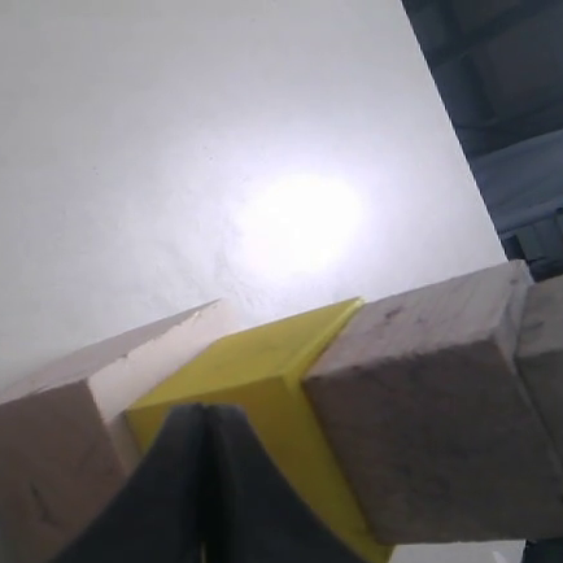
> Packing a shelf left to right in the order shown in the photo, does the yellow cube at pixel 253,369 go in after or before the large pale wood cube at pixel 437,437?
before
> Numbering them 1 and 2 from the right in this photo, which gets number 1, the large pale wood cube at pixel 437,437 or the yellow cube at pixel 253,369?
the large pale wood cube
